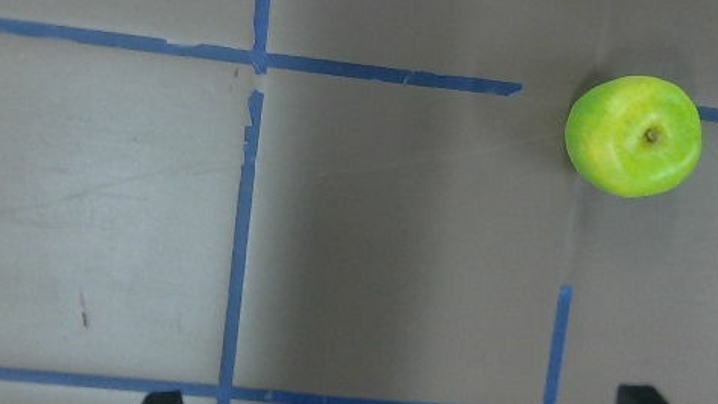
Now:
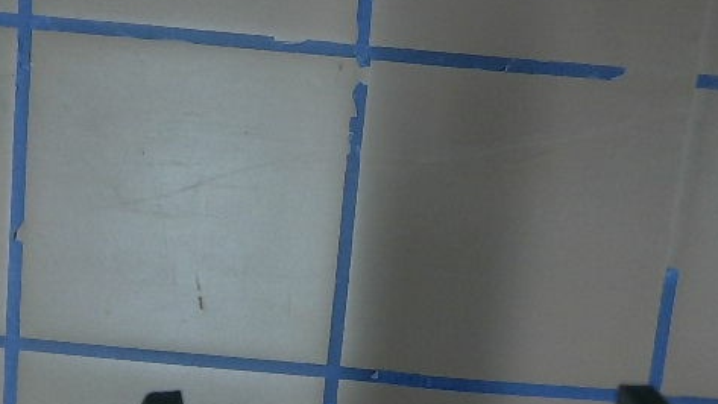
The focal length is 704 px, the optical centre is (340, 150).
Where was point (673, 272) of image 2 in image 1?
[568, 289]
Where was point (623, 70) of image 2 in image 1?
[520, 86]
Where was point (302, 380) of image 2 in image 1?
[193, 401]
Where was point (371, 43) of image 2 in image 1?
[268, 49]
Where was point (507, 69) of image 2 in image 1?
[407, 81]
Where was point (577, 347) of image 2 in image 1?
[474, 363]
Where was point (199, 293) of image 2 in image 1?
[83, 309]
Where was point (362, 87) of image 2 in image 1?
[257, 95]
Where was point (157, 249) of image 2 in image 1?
[37, 262]
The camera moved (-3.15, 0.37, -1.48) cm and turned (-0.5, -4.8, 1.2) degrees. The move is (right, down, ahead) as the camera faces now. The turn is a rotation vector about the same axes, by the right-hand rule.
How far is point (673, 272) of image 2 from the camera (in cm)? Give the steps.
Match in image 1: (568, 289)
Lens distortion: small
With the camera's turn undone = (568, 289) rotated by (0.5, 4.8, -1.2) degrees = (638, 281)
Disparity in x = 638 - 673 = -35 px
Pixels from centre = 638 - 340 = 298 px
Depth = (focal length * move right - pixels from centre * move ahead) / disparity = (704 * (-3.15) - 298 * (-1.48)) / (-35) = (-2217.6 - (-441.04)) / (-35) = -1776.56 / (-35) = 50.8 cm
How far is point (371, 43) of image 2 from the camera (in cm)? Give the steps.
Match in image 1: (268, 49)
Lens distortion: small
With the camera's turn undone = (268, 49) rotated by (0.5, 4.8, -1.2) degrees = (325, 44)
Disparity in x = 325 - 371 = -46 px
Pixels from centre = 325 - 340 = -15 px
Depth = (focal length * move right - pixels from centre * move ahead) / disparity = (704 * (-3.15) - (-15) * (-1.48)) / (-46) = (-2217.6 - 22.2) / (-46) = -2239.8 / (-46) = 48.7 cm
